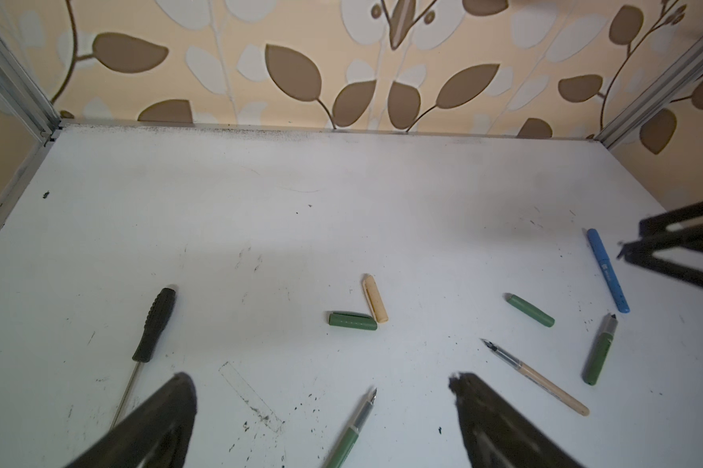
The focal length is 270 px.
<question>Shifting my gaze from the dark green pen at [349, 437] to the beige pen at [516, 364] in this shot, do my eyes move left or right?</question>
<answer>Right</answer>
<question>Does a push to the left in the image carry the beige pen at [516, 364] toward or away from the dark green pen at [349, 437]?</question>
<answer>Toward</answer>
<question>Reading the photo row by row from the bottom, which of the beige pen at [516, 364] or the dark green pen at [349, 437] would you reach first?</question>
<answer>The dark green pen</answer>
